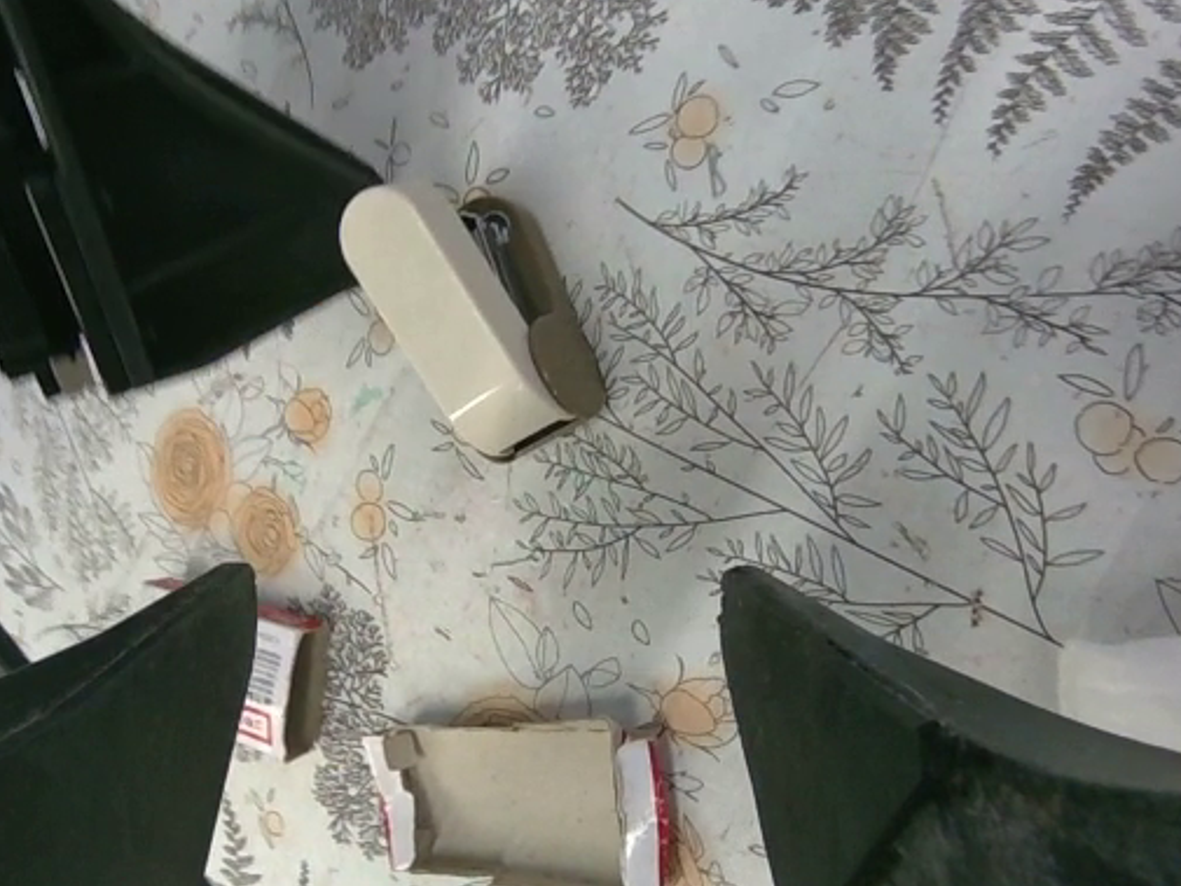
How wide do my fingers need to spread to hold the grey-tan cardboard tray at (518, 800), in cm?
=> About 4.1 cm
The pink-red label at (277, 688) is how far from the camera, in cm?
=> About 25.7 cm
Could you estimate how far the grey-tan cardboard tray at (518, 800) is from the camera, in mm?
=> About 231 mm
